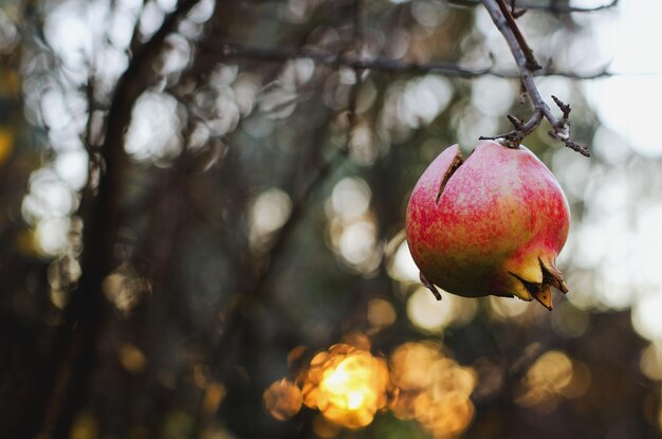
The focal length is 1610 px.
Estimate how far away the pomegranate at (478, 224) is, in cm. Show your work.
Edge pixels: (487, 140), (487, 295)
Real size: about 7.0 cm
Size in pixels = 295 - 140 = 155 px
Distance from the camera = focal length * real size / size in pixels = 1610 * 7.0 / 155 = 72.7 cm
